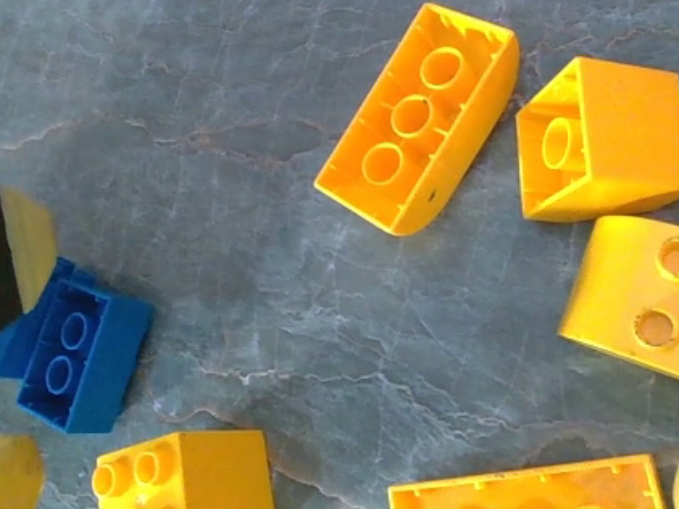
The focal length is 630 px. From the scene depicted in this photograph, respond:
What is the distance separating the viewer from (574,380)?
15.9 centimetres

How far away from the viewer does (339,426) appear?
0.622 ft

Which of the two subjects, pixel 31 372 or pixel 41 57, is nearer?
pixel 31 372

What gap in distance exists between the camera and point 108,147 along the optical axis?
0.277 m

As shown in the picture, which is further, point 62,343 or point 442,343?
point 62,343

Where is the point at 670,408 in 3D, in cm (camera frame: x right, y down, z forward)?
(7.8, 3.6, 14.7)

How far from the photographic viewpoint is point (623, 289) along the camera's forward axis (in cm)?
14.1

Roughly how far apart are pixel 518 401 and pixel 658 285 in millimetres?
49

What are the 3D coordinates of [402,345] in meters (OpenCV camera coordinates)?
(0.019, 0.027, 0.186)

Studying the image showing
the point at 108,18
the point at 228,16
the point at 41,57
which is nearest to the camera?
the point at 228,16

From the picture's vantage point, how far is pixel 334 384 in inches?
7.64

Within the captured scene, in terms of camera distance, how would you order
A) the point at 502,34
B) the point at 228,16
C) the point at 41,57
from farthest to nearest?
the point at 41,57, the point at 228,16, the point at 502,34

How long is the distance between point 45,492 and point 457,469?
0.540ft

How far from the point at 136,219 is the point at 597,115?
183mm

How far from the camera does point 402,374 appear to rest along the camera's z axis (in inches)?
7.23

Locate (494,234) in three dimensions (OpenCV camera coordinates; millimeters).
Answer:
(44, -6, 179)

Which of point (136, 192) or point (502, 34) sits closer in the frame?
point (502, 34)

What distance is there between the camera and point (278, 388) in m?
0.204

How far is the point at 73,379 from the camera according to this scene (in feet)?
0.734

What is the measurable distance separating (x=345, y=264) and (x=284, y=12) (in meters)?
0.109

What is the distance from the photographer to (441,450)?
173 mm

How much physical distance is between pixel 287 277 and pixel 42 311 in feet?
0.315

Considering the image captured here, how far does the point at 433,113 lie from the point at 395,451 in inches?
3.76
